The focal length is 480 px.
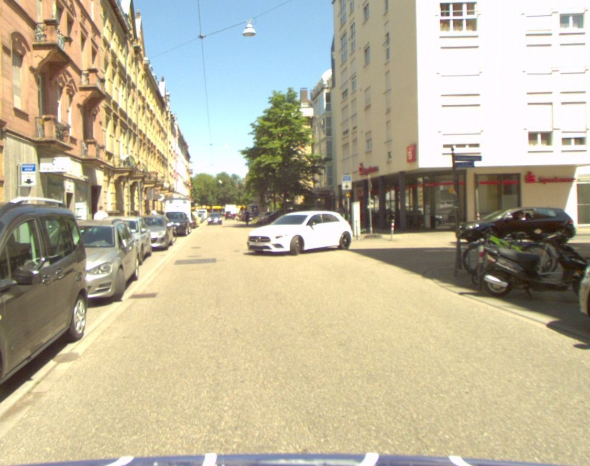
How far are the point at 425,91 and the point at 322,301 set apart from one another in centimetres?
1745

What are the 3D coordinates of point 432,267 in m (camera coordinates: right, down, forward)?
(3.48, 0.90, 13.59)

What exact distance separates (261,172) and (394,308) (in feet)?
118

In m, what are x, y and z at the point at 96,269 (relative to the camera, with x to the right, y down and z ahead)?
(-3.29, 0.61, 7.41)

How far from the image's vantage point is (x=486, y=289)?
33.0 ft

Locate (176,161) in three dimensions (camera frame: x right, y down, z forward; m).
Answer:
(-20.10, -11.95, 76.82)

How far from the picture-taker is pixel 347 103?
35.7 meters

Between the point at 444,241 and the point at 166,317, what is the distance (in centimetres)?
1748

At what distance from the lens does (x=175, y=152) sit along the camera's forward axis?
76232 mm

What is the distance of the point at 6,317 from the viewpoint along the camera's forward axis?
3155mm

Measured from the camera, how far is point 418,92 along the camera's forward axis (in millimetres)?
23757

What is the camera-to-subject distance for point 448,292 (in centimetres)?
994

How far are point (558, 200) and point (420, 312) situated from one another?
22.3 meters

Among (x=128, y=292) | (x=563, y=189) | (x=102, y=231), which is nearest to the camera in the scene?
(x=102, y=231)

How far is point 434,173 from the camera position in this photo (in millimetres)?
27164

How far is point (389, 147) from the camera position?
27681mm

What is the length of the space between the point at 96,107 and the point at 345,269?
1720cm

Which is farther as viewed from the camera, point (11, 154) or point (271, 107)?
point (271, 107)

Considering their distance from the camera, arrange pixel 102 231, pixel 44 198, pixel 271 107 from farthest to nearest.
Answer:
pixel 271 107
pixel 44 198
pixel 102 231

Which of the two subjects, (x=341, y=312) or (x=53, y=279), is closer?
(x=53, y=279)

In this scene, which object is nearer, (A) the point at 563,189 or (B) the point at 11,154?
(B) the point at 11,154

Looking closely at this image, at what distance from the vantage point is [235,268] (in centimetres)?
1355

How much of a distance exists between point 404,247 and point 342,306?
1175 cm
